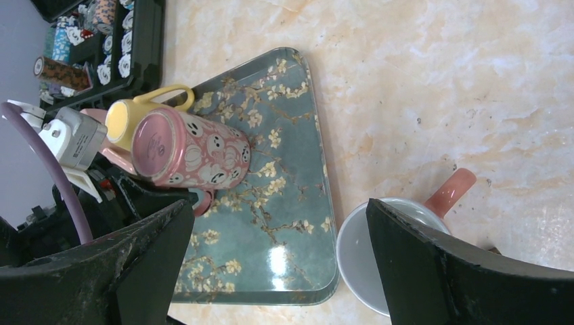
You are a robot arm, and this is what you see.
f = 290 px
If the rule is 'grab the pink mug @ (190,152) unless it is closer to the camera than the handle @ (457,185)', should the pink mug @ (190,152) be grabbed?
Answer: yes
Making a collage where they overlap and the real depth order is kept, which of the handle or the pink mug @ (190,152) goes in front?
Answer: the handle
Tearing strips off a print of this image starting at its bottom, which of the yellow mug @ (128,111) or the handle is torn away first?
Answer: the handle
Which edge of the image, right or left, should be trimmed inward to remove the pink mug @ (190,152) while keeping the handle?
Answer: left
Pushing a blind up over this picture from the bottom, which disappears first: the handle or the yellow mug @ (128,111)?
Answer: the handle
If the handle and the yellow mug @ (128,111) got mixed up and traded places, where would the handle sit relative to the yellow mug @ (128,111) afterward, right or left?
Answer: left
